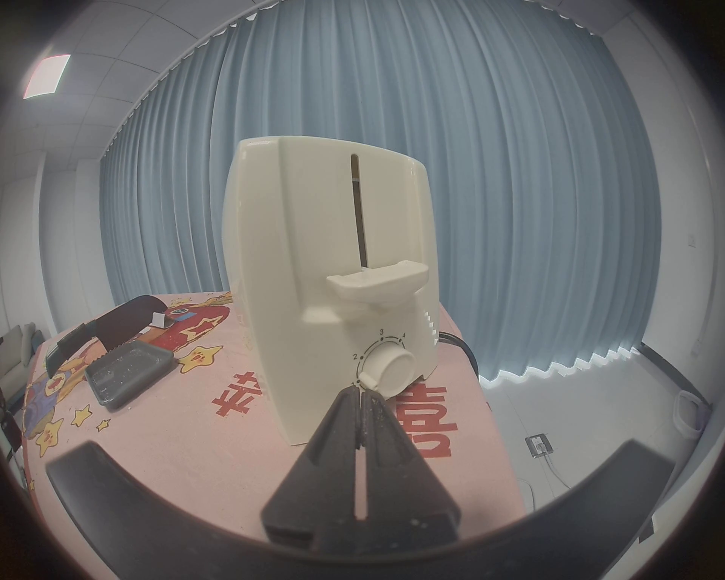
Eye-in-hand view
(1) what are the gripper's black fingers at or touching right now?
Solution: the appliance's round knob, it seems
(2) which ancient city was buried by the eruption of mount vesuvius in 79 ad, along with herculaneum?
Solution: pompeii was buried by that eruption.
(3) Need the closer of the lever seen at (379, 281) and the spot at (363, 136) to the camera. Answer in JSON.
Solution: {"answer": "lever seen at (379, 281)"}
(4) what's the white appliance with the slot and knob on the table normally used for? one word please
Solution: toasting
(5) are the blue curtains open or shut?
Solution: drawn shut
